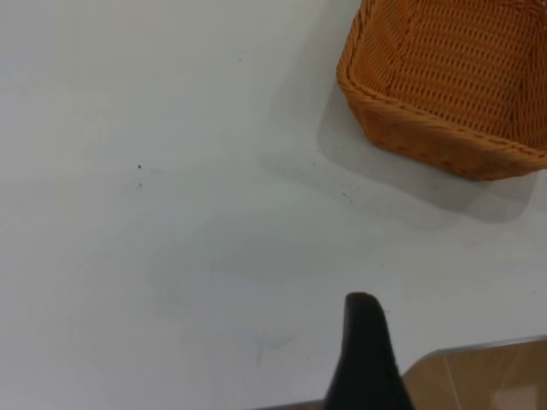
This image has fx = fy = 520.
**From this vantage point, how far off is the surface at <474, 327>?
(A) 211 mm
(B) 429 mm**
B

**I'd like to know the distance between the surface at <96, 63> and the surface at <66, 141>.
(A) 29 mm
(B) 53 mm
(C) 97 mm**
C

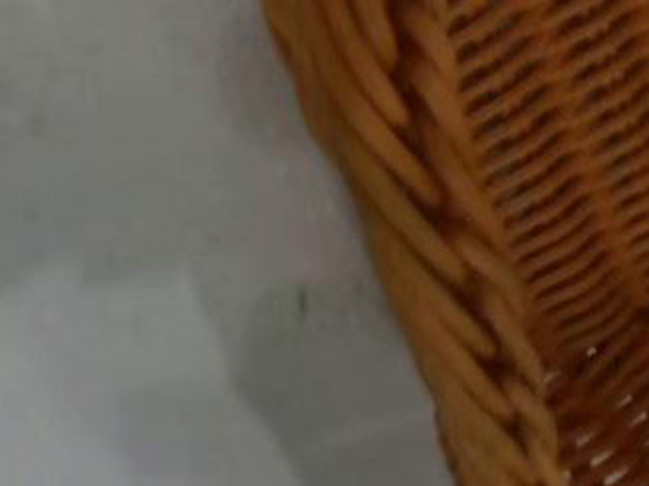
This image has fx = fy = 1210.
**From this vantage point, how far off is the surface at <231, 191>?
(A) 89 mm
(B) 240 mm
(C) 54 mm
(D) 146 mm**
B

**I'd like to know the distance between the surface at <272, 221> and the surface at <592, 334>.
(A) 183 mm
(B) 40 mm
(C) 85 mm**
C

